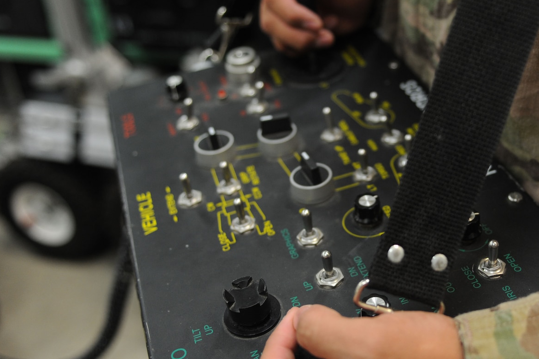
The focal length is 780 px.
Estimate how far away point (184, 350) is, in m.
0.498
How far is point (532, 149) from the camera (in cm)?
60.4
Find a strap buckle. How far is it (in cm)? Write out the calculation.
Position in the image: (375, 306)
Endpoints: (354, 296), (444, 314)
Size in pixels = sqrt((444 - 354)^2 + (314 - 296)^2) = 92 px
Physical size: about 5.7 cm
Depth = focal length * physical size / size in pixels = 780 * 5.7 / 92 = 48.3 cm
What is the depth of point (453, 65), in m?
0.484
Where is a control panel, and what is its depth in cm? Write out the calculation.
Position in the image: (286, 222)
Endpoints: (143, 318), (474, 112)
Size in pixels = sqrt((474 - 143)^2 + (318 - 112)^2) = 390 px
Physical size: about 29.2 cm
Depth = focal length * physical size / size in pixels = 780 * 29.2 / 390 = 58.4 cm
